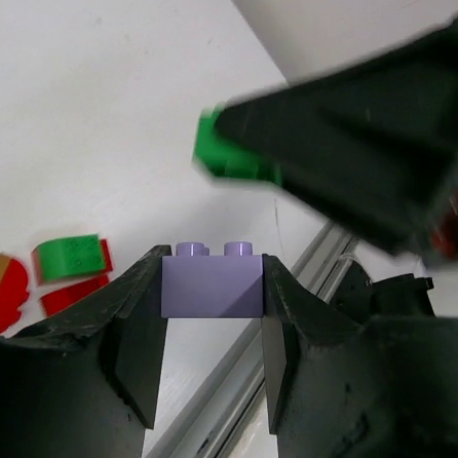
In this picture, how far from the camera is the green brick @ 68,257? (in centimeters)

Somewhere near 33.1 cm.

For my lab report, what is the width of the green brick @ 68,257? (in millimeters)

Around 33 mm, I'd say.

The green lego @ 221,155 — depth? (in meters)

0.149 m.

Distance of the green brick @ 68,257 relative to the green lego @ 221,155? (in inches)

The distance is about 9.1 in.

